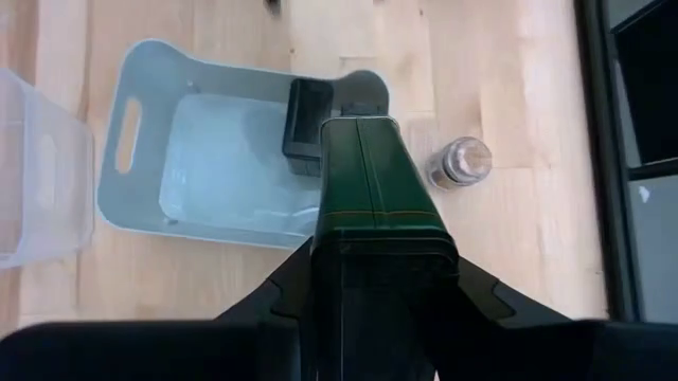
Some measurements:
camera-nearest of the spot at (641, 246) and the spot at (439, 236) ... spot at (439, 236)
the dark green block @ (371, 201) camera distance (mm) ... 82
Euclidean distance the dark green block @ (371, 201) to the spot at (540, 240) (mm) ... 313
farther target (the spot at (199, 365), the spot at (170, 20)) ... spot at (170, 20)
